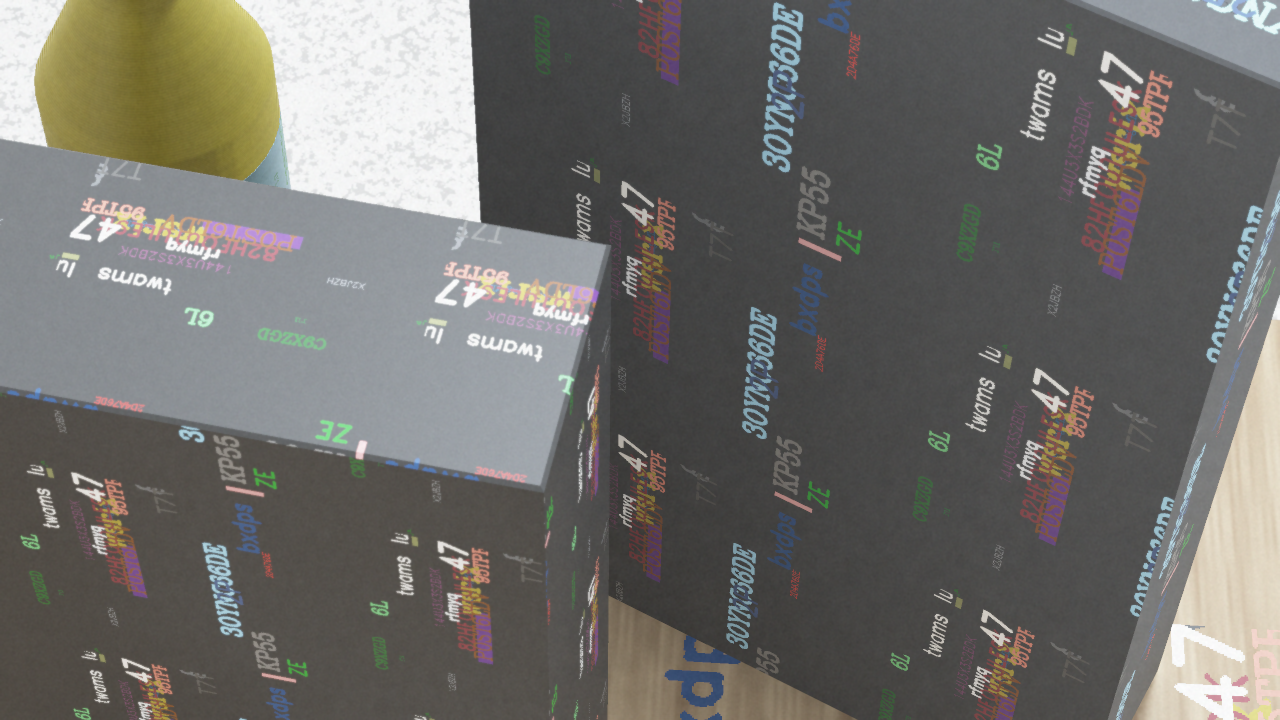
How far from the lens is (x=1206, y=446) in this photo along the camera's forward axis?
658mm

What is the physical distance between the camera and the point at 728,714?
797 mm

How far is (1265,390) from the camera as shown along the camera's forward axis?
2.828ft

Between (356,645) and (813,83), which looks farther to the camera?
(813,83)

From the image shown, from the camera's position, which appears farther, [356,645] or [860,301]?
[860,301]

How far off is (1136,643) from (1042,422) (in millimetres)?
89

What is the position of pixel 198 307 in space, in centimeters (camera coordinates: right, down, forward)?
(-7.8, -0.9, 51.1)

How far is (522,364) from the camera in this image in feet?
1.66

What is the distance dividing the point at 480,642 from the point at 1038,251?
151 millimetres

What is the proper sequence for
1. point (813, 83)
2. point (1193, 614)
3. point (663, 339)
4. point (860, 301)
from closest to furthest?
1. point (813, 83)
2. point (860, 301)
3. point (663, 339)
4. point (1193, 614)

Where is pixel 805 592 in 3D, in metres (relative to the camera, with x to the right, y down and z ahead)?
(0.043, 0.061, 0.759)

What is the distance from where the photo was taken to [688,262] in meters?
0.67

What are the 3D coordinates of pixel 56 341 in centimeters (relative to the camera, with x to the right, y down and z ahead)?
(-10.2, -0.3, 50.6)

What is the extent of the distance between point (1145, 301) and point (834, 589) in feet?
0.58

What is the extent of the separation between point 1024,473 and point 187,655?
0.675 feet

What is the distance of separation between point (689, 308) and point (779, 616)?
122 millimetres

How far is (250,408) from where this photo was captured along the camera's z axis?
0.50m

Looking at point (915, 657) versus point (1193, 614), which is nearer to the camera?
point (915, 657)

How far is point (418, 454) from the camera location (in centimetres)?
49.4

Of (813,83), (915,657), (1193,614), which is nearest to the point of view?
(813,83)

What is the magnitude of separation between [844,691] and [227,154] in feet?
0.72

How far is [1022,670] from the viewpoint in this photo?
0.73m

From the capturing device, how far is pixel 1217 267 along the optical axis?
1.896 ft
